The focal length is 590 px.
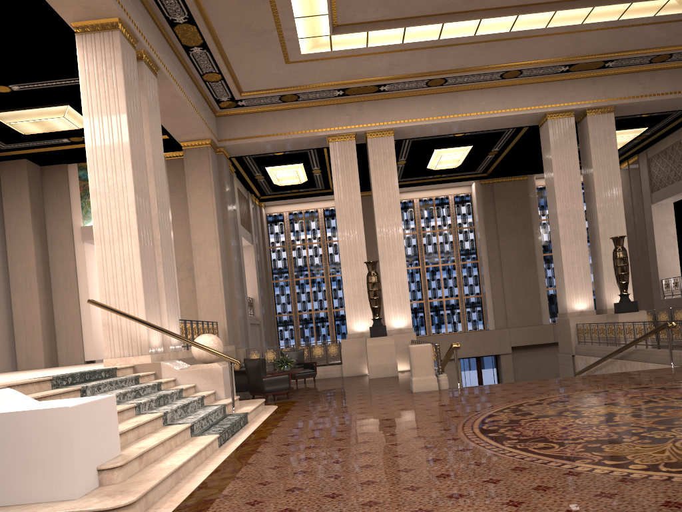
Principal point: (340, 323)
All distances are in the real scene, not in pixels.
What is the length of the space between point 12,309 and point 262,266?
8.89 m

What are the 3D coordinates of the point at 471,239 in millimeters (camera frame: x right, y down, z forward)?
(5077, -3246, 22763)

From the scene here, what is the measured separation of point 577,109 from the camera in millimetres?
15362

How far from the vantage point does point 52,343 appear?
1543 centimetres

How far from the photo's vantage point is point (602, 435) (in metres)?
5.34

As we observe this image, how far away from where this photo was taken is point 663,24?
1314 centimetres

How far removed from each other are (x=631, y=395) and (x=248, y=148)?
11.8 meters

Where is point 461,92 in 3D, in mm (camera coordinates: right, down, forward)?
(3154, -6023, 15308)

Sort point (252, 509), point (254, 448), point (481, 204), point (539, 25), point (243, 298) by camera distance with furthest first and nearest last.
point (481, 204) > point (243, 298) > point (539, 25) > point (254, 448) > point (252, 509)

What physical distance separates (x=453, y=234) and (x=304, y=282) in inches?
241

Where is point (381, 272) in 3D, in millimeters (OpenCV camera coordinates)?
(1062, -1345, 15467)

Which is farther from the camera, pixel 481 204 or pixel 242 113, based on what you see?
pixel 481 204

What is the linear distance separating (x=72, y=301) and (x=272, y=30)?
8.75m

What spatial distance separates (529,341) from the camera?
2166cm

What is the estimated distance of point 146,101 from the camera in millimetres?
10201

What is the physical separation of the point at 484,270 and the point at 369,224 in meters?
4.66

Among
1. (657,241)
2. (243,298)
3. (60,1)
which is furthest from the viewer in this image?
(657,241)

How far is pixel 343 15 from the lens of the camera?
11.7 metres

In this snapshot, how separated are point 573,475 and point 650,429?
5.88 ft

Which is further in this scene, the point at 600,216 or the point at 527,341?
the point at 527,341

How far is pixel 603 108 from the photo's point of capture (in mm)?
15365

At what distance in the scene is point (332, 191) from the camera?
22044 millimetres

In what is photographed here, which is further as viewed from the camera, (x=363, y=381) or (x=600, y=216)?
(x=600, y=216)
